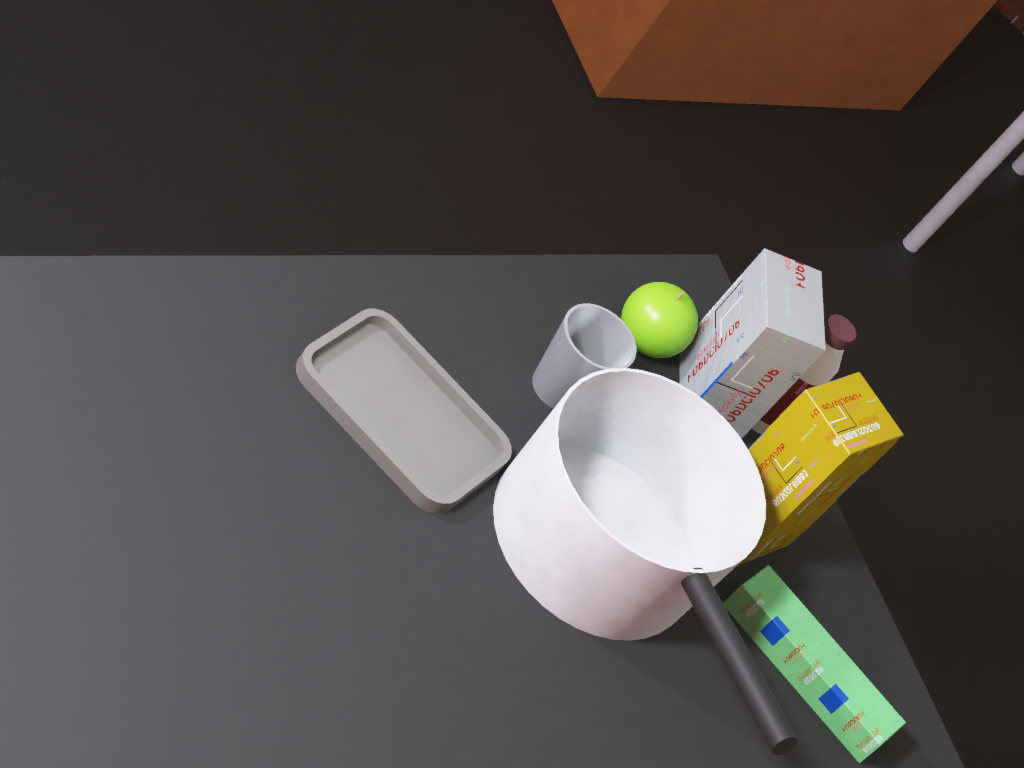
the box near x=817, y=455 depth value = 2.0 metres
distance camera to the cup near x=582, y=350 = 2.2 metres
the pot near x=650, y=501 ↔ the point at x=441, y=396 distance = 0.2 metres
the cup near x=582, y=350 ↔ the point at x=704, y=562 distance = 0.2 metres
